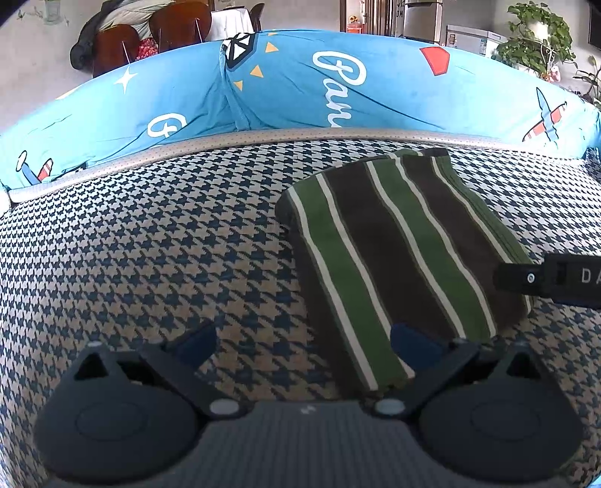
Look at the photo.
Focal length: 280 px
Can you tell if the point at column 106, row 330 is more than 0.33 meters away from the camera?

no

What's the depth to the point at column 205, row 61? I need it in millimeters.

346

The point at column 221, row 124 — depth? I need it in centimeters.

40.2

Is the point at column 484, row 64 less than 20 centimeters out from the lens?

no

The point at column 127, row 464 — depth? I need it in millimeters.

35

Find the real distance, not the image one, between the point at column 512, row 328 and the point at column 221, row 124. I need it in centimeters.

47.3

